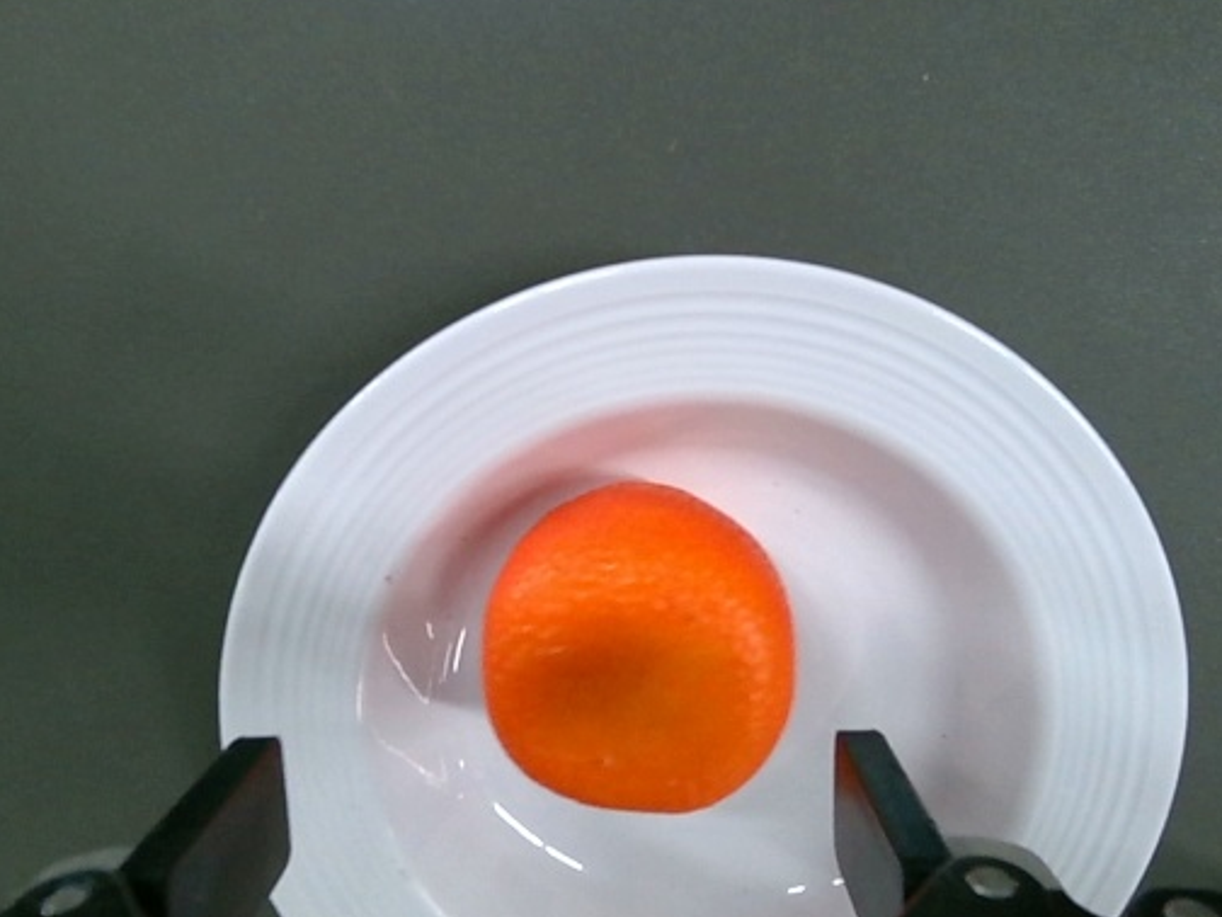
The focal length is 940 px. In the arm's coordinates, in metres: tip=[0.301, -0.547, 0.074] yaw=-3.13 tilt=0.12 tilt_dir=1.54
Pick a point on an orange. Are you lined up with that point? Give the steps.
Orange: at (641, 624)
Where the gripper would land: (570, 743)
Gap right in the image ≈ 0.014 m
Gap up in the image ≈ 0.024 m
Image right, in the arm's axes = (cos(yaw), sin(yaw)) = (cos(-3.13), sin(-3.13)) = (-1.000, -0.012)
Image up, in the arm's axes = (-sin(yaw), cos(yaw)) = (0.012, -1.000)
Move = gap right * image right + gap up * image up = 0.014 * (-1.000, -0.012) + 0.024 * (0.012, -1.000) = (-0.014, -0.024) m
Goal = tip + move = (0.301, -0.547) + (-0.014, -0.024) = (0.287, -0.571) m
Distance to move = sqrt((-0.014)^2 + (-0.024)^2) = 0.028 m
Lined up (within 0.02 m)? 0.028 >= 0.02, so no
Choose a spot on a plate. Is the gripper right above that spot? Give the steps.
Plate: at (963, 544)
Where the gripper would land: (570, 743)
Gap right in the image ≈ 0.088 m
Gap up in the image ≈ 0.025 m
Image right, in the arm's axes = (cos(yaw), sin(yaw)) = (cos(-3.13), sin(-3.13)) = (-1.000, -0.012)
Image up, in the arm's axes = (-sin(yaw), cos(yaw)) = (0.012, -1.000)
Move = gap right * image right + gap up * image up = 0.088 * (-1.000, -0.012) + 0.025 * (0.012, -1.000) = (-0.088, -0.026) m
Goal = tip + move = (0.301, -0.547) + (-0.088, -0.026) = (0.213, -0.573) m
Distance to move = sqrt((-0.088)^2 + (-0.026)^2) = 0.092 m
Lined up (within 0.02 m)? 0.092 >= 0.02, so no
